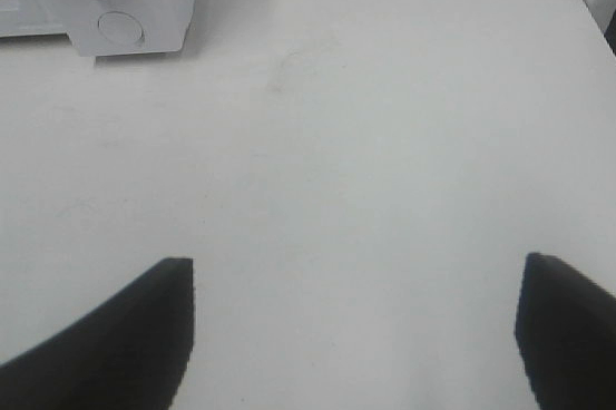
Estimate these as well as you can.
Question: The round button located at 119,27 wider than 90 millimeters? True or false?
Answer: False

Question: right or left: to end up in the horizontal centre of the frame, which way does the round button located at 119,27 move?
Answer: Right

